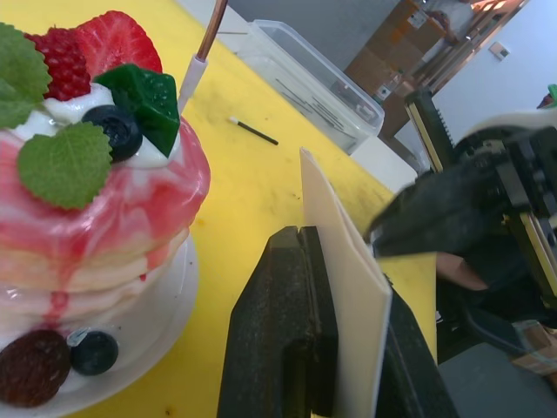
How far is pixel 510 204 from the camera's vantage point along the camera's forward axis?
125mm

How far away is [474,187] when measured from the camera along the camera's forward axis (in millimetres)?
124

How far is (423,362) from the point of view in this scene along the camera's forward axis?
0.052 metres

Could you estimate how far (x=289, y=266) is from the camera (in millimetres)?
62

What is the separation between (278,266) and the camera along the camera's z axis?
0.062 meters

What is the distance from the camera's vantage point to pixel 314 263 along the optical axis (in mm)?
63

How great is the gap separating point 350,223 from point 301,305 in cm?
1.6

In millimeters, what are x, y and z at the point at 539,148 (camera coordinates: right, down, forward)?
(96, -22, 122)

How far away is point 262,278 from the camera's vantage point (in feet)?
0.202

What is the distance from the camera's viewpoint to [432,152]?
16.3 cm

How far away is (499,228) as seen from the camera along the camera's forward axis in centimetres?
13.0

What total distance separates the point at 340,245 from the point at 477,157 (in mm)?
104

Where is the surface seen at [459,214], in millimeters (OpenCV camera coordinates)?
(66, 2, 120)

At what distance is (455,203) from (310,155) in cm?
6.9

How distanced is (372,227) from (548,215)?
0.065 metres

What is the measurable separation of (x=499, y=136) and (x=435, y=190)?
0.161 feet

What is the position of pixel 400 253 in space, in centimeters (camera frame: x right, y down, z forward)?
(4.3, 1.5, 11.6)
